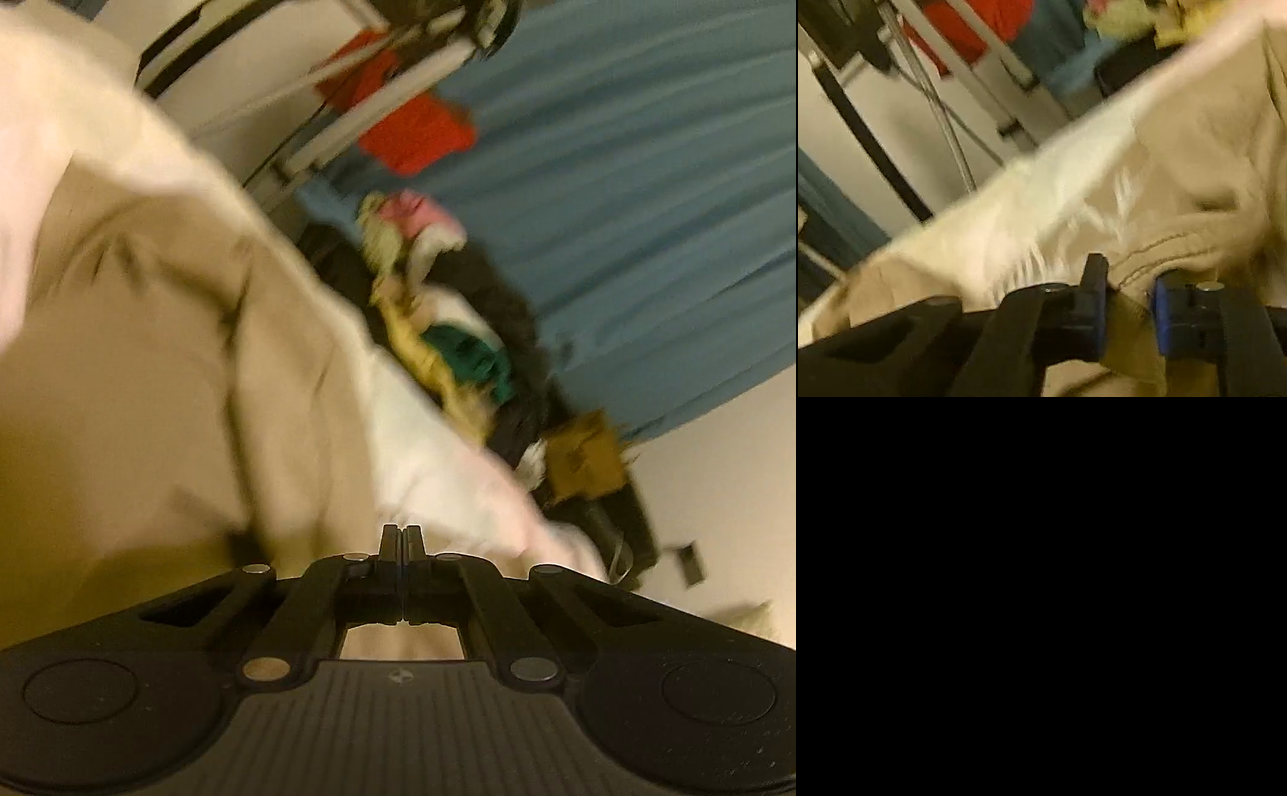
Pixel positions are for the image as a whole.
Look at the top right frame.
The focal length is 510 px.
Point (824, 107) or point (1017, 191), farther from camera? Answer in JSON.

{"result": "point (824, 107)"}

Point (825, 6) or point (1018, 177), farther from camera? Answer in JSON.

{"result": "point (825, 6)"}

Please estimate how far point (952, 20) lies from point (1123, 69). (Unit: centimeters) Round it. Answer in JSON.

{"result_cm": 39}

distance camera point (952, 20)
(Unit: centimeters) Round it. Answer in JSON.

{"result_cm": 107}

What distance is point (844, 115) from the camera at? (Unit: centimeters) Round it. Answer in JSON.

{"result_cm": 104}

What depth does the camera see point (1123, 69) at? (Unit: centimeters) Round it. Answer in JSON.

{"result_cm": 100}

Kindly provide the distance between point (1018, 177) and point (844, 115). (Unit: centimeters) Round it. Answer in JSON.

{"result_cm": 71}

